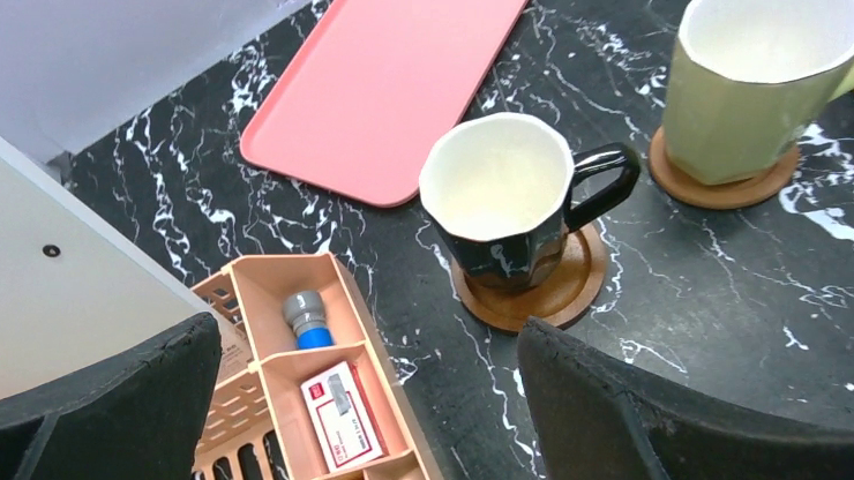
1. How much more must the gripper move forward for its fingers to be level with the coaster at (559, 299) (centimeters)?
12 cm.
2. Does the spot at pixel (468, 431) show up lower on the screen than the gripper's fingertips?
Yep.
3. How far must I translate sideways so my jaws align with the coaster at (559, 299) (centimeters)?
Right by 13 cm.
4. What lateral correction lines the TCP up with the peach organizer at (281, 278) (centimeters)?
Left by 7 cm.
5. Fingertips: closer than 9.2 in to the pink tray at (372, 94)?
Nope.
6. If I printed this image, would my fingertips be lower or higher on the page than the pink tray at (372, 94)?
Lower.
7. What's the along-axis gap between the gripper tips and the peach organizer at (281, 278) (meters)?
0.16 m.
